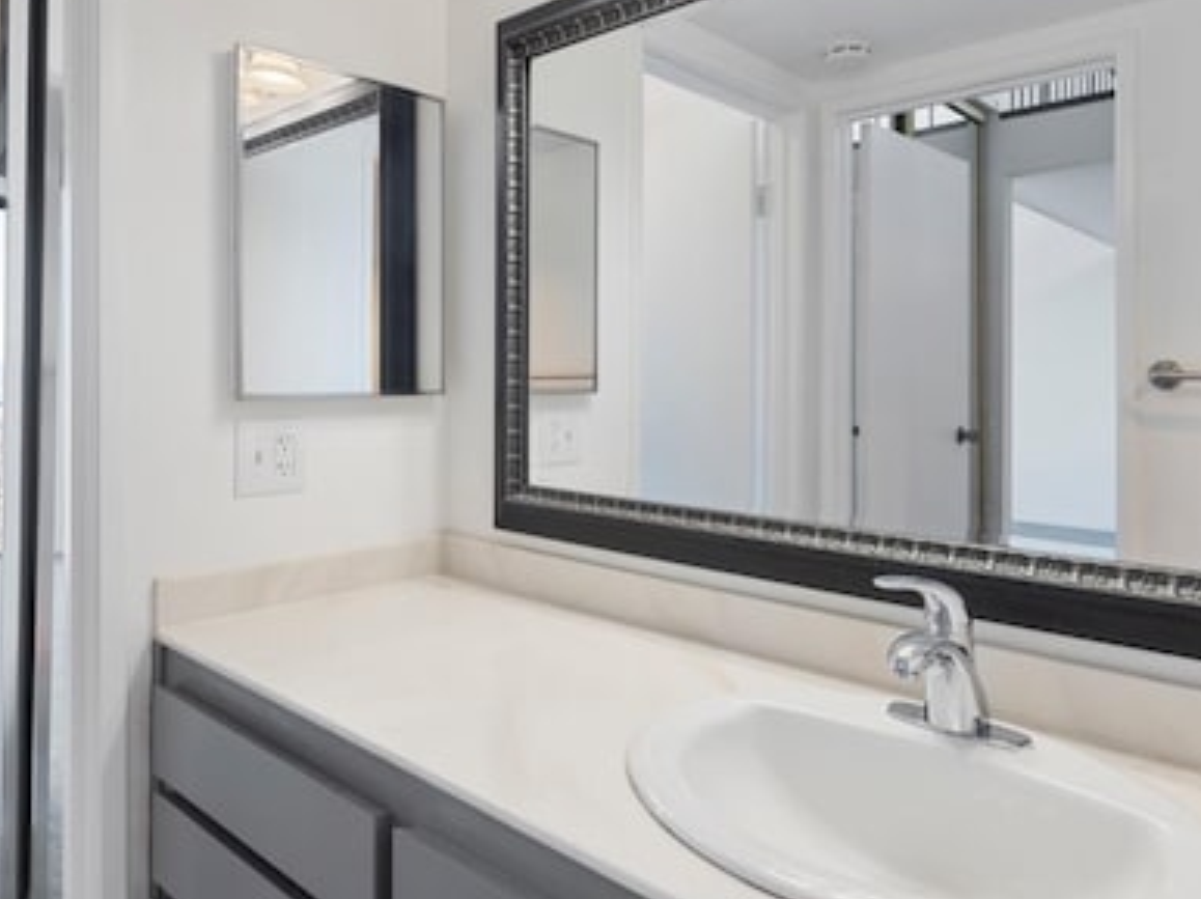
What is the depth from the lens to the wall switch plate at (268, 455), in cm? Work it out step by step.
Edges: (268, 422), (268, 496)
True size across the line of sight ≈ 12.9 cm
Size in the image = 496 − 422 = 74 px
Focal length ≈ 910 px
Distance = focal length × true size / size in the image = 910 × 12.9 / 74 = 158.6 cm
